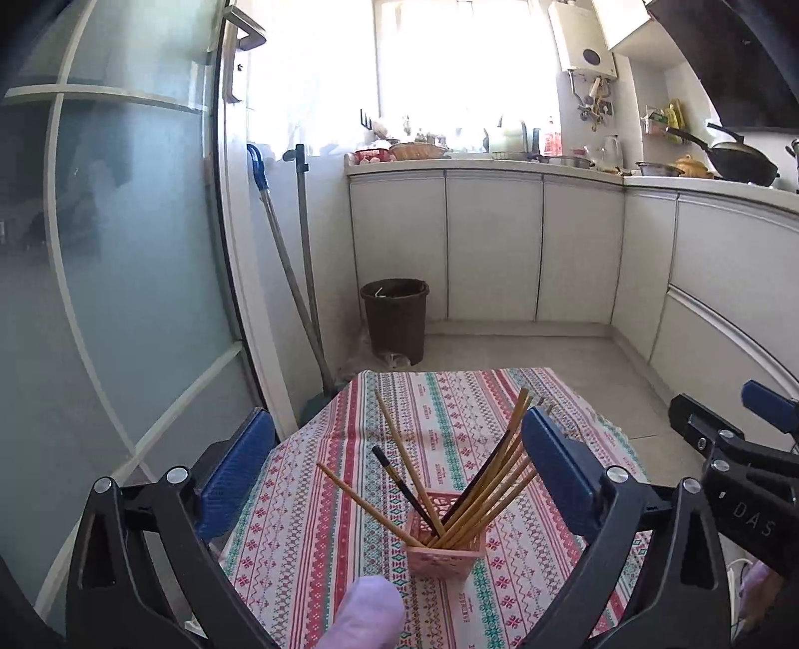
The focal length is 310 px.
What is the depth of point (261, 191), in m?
0.568
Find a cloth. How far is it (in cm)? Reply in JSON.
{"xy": [300, 541], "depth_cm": 31.0}
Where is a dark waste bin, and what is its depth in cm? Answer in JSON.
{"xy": [395, 305], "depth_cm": 106.4}
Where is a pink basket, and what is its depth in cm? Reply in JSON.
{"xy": [425, 562], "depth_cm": 24.0}
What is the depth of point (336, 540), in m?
0.315
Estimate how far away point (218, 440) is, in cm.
36.2
